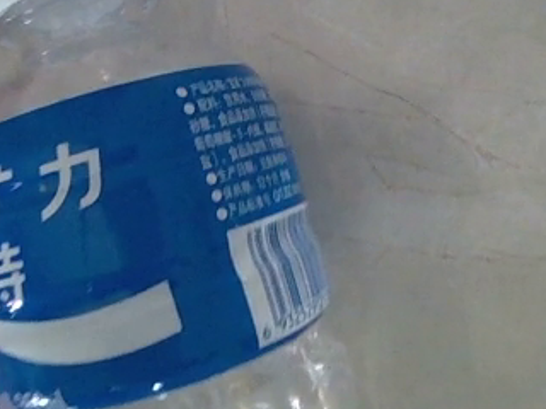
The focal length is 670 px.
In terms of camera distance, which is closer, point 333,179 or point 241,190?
point 241,190

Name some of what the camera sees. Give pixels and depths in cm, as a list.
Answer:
- blue-labelled bottle (133, 268): 9.6 cm

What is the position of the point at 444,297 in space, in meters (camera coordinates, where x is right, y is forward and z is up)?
(0.038, 0.152, -0.020)

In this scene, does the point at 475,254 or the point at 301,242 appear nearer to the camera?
the point at 301,242

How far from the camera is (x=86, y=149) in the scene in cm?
9.5

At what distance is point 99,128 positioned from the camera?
96 millimetres

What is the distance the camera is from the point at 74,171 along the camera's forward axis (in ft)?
0.312

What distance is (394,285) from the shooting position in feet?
0.504

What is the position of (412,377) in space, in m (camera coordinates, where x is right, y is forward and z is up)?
(0.031, 0.155, -0.039)

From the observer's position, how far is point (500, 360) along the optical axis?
152 millimetres

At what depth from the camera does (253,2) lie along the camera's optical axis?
0.498 feet

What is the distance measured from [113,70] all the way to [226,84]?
0.060 feet

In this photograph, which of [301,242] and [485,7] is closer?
[301,242]

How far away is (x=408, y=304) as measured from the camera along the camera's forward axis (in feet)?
0.504

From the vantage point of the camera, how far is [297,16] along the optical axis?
0.151 m

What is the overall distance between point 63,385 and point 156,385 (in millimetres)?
14

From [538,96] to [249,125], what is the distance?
7.0 centimetres
